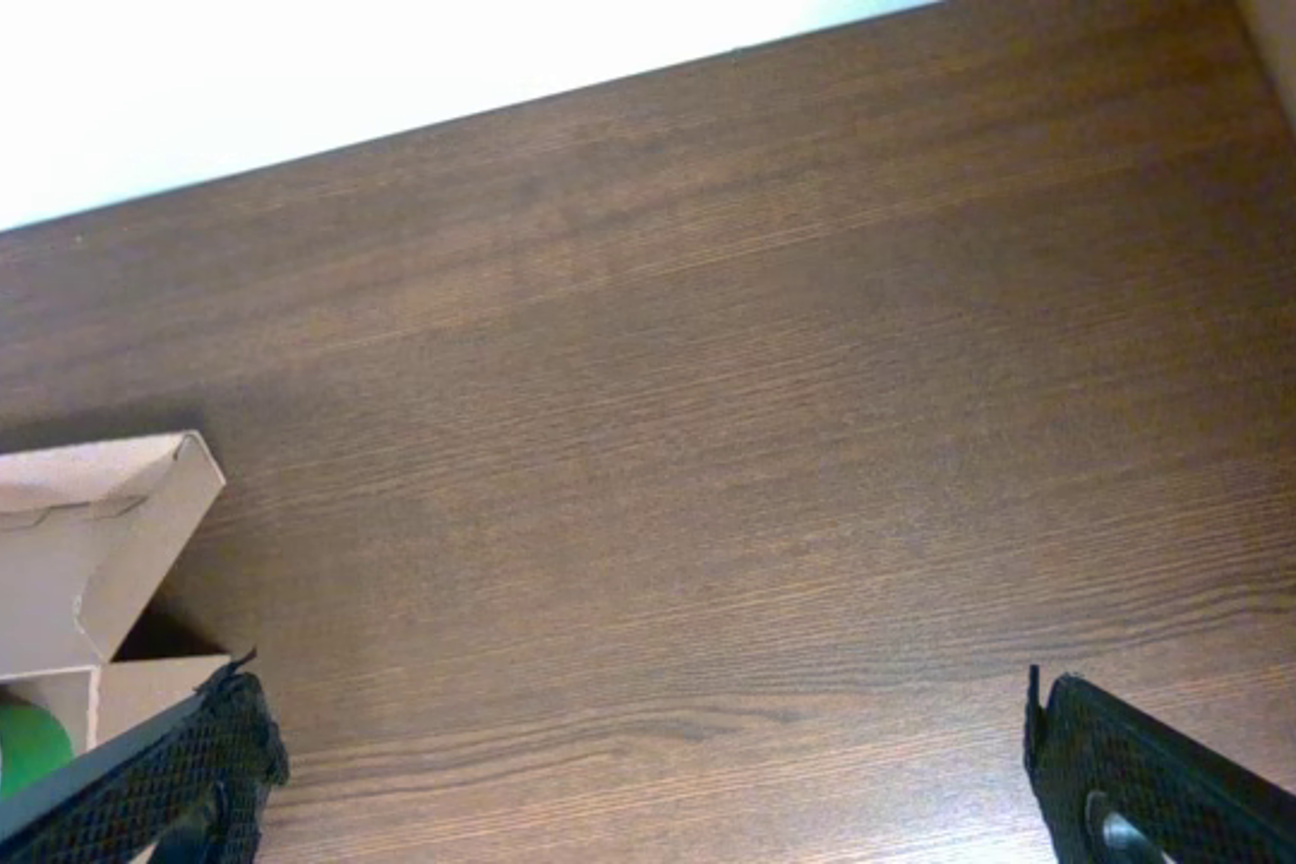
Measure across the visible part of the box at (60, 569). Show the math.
True size ~ 16.4 cm
Endpoints: (59, 449), (63, 725)
Apparent size = sqrt((63 - 59)**2 + (725 - 449)**2) = 276 px
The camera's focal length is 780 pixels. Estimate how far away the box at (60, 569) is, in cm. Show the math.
Depth = focal length * true size / apparent size = 780 * 16.4 / 276 = 46.3 cm
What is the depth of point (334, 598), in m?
0.464
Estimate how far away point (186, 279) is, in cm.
52.3
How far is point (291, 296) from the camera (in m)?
0.513
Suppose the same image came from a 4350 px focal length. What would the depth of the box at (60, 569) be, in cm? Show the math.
Depth = focal length * true size / apparent size = 4350 * 16.4 / 276 = 258.5 cm
